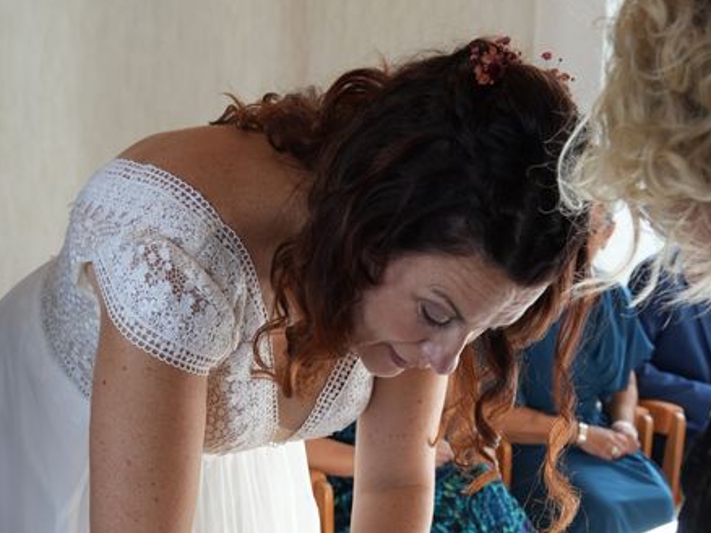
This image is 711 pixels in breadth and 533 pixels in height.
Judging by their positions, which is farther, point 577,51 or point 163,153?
point 577,51

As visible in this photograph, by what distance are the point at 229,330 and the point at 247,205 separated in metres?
0.14

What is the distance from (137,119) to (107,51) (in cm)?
24

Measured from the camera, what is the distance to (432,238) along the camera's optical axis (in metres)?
1.04

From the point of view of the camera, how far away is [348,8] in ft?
12.4

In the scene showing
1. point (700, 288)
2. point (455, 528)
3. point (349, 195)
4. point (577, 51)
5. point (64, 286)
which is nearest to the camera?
point (700, 288)

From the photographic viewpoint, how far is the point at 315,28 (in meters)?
3.89

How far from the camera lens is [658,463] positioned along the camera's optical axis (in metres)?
3.56

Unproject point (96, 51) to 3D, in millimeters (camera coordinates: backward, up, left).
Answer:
(-3339, 697, 841)

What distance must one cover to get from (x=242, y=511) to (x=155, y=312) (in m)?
0.50

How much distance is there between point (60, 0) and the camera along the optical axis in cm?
325

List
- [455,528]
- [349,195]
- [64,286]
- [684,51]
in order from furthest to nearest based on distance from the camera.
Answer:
[455,528], [64,286], [349,195], [684,51]

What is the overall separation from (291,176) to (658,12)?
54cm

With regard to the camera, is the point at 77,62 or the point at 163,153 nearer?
the point at 163,153

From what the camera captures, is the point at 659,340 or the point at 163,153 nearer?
the point at 163,153

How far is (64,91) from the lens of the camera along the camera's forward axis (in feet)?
10.8

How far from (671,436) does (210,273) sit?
2495mm

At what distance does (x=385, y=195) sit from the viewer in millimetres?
1019

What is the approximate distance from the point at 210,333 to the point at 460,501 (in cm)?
143

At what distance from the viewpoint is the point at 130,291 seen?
104 cm

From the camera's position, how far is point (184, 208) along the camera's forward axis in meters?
1.08

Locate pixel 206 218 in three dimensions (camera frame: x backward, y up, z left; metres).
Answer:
(-1.09, 0.05, 0.16)

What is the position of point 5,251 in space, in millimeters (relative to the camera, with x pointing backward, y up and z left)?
(-3254, 48, 1115)
